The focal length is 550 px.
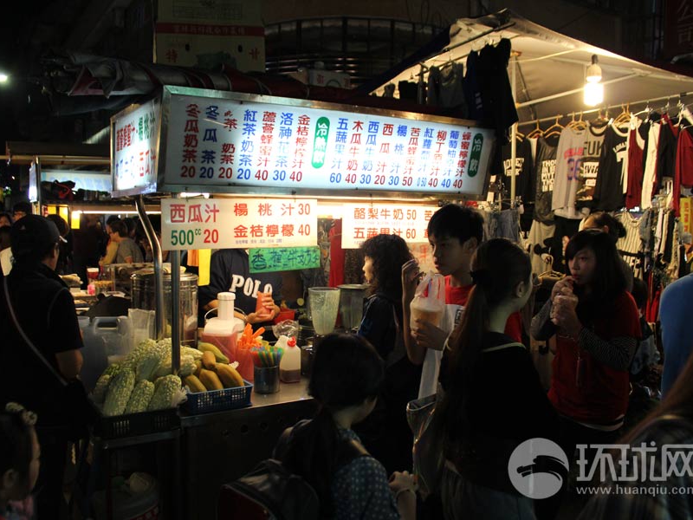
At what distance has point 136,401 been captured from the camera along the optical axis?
3.03 m

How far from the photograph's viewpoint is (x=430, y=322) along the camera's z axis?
2.78 meters

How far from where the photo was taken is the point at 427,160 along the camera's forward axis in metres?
4.20

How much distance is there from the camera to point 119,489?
10.5ft

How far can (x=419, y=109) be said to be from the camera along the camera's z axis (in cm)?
417

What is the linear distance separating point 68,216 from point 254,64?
174 inches

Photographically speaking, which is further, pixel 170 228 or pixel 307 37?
pixel 307 37

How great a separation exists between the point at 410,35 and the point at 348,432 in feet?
34.1

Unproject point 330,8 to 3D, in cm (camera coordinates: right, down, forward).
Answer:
(-31, -491, 1068)

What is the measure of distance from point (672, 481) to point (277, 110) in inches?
117

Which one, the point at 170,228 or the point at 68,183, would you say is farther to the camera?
the point at 68,183

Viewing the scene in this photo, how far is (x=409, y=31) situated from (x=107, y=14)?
897cm

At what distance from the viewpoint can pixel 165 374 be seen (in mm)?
3299

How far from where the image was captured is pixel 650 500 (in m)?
1.02

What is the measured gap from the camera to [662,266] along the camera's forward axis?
6887 mm

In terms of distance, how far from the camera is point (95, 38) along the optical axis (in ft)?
56.7

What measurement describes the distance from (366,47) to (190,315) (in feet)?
28.3

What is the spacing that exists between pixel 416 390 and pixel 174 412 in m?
1.38

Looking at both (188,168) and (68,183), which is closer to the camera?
(188,168)

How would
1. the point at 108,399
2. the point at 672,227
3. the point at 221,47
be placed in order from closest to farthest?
the point at 108,399 < the point at 221,47 < the point at 672,227

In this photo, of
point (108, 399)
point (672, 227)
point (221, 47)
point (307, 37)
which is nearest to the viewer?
point (108, 399)

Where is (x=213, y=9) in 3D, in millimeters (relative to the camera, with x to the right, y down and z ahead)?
(-1038, -1958, 4291)

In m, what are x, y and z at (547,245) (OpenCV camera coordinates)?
(2.88, -0.21, 7.84)
